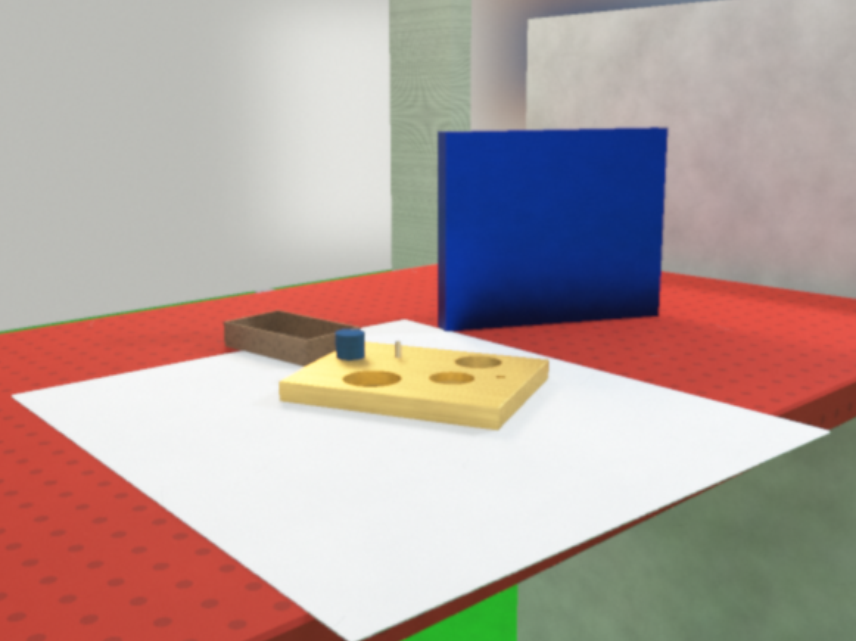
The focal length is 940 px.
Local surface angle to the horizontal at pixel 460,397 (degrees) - 2 degrees
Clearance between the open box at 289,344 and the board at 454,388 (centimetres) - 0.8 centimeters
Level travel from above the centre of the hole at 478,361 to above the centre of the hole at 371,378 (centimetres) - 7.8 centimeters
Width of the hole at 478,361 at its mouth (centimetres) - 3.1 centimeters
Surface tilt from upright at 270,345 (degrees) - 0 degrees
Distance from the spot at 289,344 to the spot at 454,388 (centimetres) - 15.3 centimeters
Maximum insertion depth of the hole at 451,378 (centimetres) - 0.6 centimeters
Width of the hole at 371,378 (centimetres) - 3.7 centimeters
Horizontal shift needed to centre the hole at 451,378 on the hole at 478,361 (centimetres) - 4.1 centimeters
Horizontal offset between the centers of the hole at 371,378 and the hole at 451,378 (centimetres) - 4.9 centimeters
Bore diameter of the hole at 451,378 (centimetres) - 2.8 centimeters
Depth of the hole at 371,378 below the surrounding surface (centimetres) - 1.0 centimeters
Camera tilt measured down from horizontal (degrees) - 13 degrees
